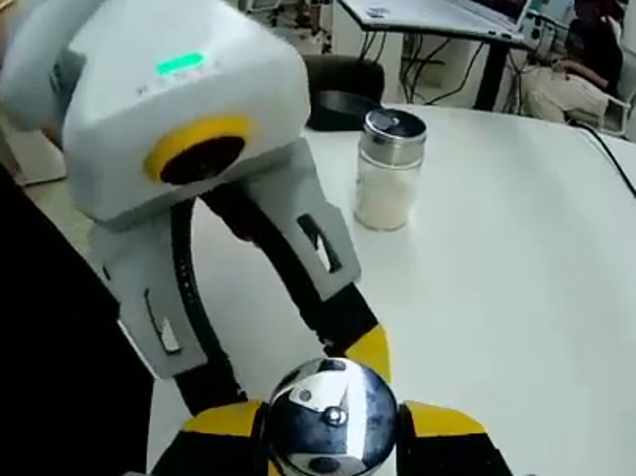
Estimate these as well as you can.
please estimate depth for the surface at (x=579, y=194)
In meters, please. The surface at (x=579, y=194) sits about 0.310 meters away.
The surface at (x=253, y=268) and the surface at (x=316, y=472): which one is nearer to the camera? The surface at (x=316, y=472), it seems.
Tell me the distance between the surface at (x=253, y=268) and the surface at (x=400, y=338). In meters, please. It's about 0.118 meters.
Would you say the surface at (x=523, y=152) sits under 0.9 meters away from the camera? yes
In the actual world, the surface at (x=534, y=322) is how far from the surface at (x=305, y=219)? In meters, please. roughly 0.195 meters
At what distance from the camera does the surface at (x=305, y=219) appear? In meters, please. Somewhere near 0.135 meters.
Let me know the depth of the surface at (x=400, y=338). In meters, please. Depth: 0.206 meters.
Compute the depth of the surface at (x=534, y=322) in camera coordinates. In meters, please. The camera is 0.207 meters from the surface at (x=534, y=322).
